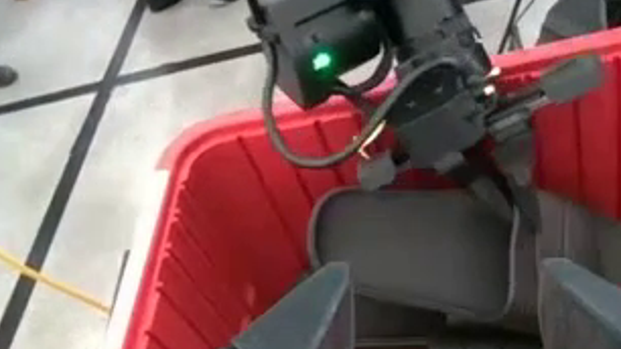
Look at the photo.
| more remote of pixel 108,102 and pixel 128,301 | Pixel 108,102 |
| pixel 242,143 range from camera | 51 centimetres |
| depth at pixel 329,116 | 49 centimetres |
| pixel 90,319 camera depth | 189 centimetres |
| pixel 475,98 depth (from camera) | 39 centimetres |
